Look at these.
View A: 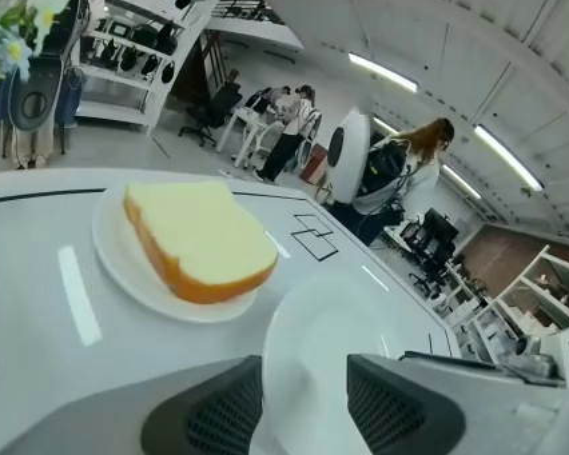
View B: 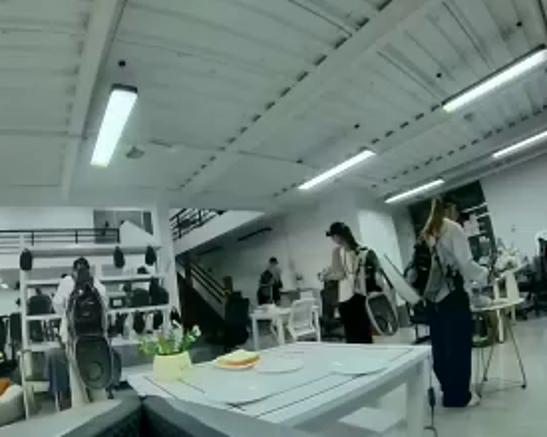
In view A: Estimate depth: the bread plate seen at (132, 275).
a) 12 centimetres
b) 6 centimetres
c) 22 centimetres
a
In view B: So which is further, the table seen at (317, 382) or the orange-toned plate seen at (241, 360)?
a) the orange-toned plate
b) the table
a
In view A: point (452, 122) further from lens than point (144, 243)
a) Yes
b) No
a
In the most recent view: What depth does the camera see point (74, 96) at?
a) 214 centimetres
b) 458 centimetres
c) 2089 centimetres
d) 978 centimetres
a
